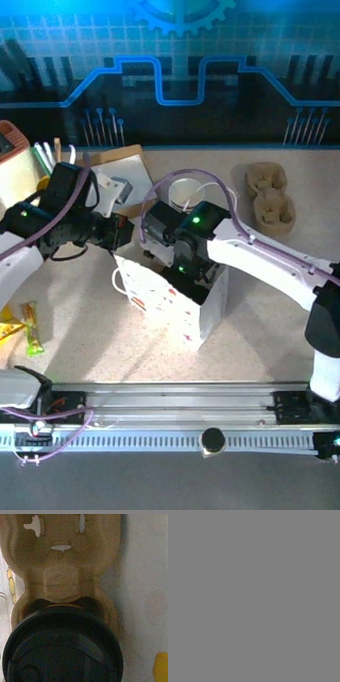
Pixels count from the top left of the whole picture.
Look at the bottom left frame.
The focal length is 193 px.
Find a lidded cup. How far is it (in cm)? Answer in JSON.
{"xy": [62, 656], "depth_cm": 12.3}
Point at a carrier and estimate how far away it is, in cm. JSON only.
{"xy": [59, 536], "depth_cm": 19.3}
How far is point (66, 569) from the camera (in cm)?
17.2
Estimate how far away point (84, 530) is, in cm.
18.8
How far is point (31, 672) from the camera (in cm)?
12.6
